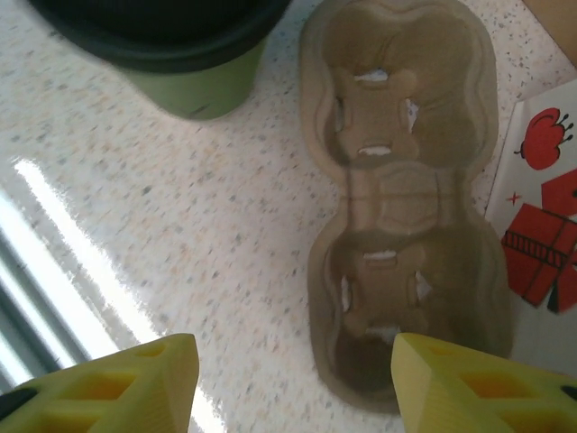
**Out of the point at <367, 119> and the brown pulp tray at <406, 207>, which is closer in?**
the brown pulp tray at <406, 207>

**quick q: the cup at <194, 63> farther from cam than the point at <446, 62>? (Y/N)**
N

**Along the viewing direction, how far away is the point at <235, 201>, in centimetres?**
20.5 cm

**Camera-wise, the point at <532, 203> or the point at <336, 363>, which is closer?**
the point at <336, 363>

